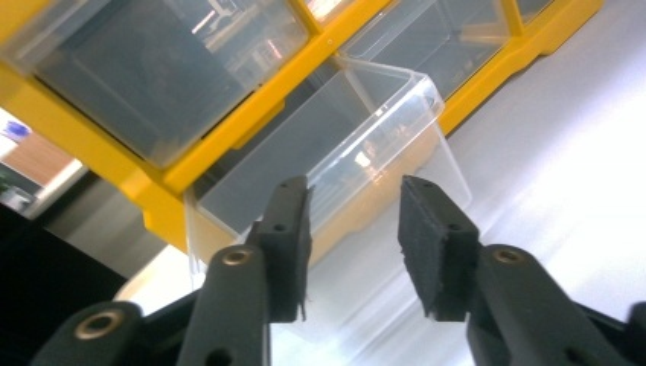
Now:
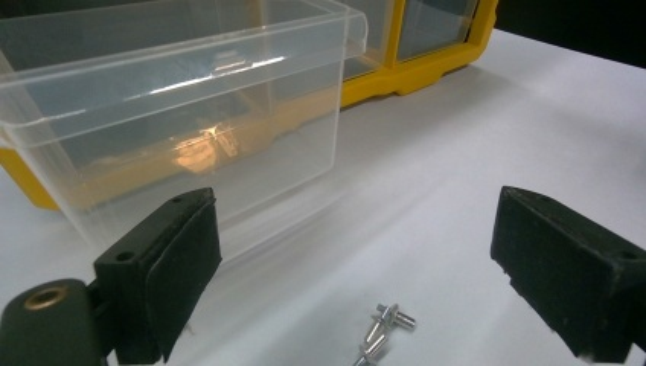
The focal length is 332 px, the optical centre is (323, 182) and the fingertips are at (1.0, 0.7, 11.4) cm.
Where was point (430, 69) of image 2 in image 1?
[570, 11]
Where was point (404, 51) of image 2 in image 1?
[528, 6]
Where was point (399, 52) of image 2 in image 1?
[523, 11]
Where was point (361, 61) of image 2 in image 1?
[484, 42]
